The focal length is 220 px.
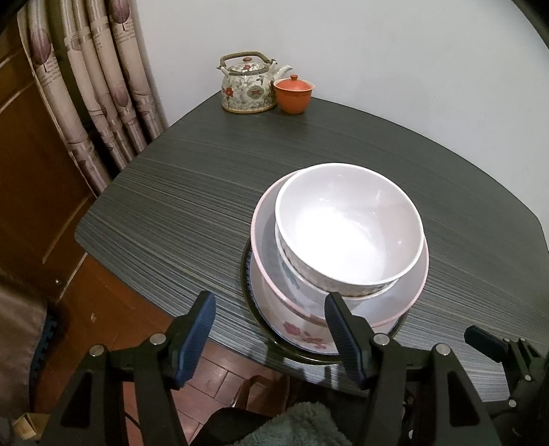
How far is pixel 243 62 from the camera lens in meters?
0.38

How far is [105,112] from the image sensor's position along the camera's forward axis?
52.7 centimetres

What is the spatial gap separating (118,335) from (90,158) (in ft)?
2.05

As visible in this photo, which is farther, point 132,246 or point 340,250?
point 132,246

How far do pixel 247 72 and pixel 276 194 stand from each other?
348 millimetres

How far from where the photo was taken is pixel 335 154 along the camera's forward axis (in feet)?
1.18

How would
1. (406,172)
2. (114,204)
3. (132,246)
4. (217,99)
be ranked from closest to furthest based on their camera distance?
(132,246) → (114,204) → (406,172) → (217,99)

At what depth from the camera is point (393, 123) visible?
17.94 inches

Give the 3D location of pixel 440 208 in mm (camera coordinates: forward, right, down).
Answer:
(301, 280, -28)

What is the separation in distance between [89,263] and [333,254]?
3.412ft

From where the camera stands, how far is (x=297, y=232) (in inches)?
6.42

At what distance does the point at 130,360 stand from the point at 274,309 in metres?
0.13

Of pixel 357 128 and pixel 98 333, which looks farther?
pixel 98 333

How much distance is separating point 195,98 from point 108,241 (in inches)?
23.47

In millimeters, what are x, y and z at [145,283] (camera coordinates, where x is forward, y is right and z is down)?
(224, -151, 69)

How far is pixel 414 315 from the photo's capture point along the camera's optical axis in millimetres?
205

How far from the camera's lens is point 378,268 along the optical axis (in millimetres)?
151

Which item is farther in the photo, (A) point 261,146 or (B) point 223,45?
(B) point 223,45

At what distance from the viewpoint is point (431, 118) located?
39.3 cm

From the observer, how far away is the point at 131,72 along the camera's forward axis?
530 mm

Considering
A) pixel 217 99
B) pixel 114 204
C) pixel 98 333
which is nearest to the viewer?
pixel 114 204

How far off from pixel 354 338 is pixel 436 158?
492 millimetres

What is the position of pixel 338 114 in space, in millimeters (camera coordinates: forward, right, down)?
(454, 146, -249)
